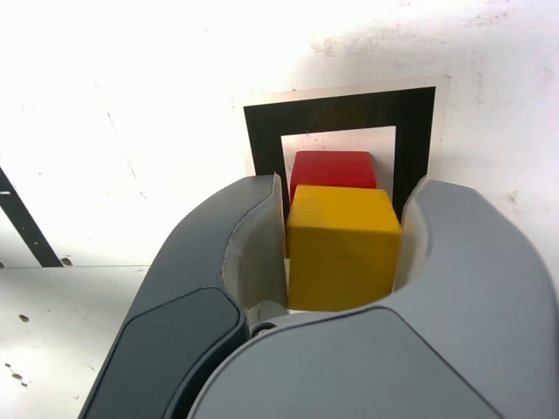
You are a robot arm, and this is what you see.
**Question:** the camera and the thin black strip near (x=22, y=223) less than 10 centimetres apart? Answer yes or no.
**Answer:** no

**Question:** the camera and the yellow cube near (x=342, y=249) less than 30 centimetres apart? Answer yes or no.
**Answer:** yes

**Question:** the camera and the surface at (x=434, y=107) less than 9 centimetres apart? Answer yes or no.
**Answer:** no

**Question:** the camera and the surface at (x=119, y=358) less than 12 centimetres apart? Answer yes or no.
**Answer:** yes

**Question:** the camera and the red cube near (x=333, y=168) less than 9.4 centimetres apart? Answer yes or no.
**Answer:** no

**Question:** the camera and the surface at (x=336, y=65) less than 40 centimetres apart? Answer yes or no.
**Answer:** yes

